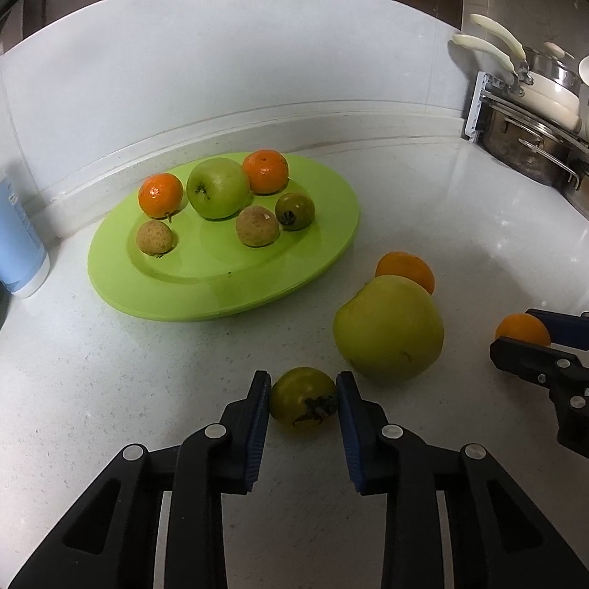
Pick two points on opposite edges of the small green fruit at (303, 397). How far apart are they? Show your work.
Actual size: about 2.6 cm
Opposite edges: (303, 366), (303, 431)
Apparent size = 431 - 366 = 65 px
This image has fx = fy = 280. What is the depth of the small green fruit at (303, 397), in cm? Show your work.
Depth = focal length * actual size / apparent size = 280 * 2.6 / 65 = 11.2 cm
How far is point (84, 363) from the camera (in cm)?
13.7
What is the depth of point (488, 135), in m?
0.388
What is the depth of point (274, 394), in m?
0.108
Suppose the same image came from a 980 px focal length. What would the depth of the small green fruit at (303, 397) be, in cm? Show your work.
Depth = focal length * actual size / apparent size = 980 * 2.6 / 65 = 39.2 cm
